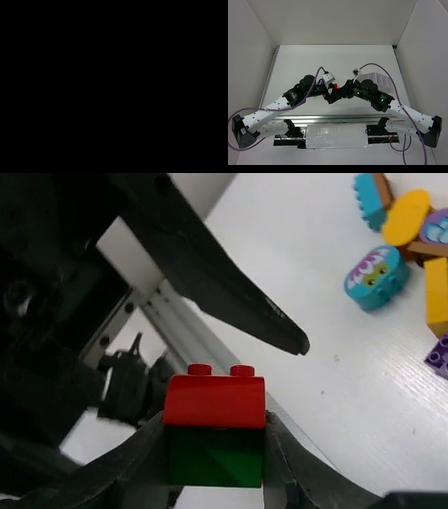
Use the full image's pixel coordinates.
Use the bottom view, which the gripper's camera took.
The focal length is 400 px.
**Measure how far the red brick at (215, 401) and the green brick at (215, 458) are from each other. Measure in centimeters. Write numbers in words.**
Two centimetres

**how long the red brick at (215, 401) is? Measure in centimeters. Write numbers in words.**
Three centimetres

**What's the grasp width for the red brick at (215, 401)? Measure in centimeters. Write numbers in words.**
Two centimetres

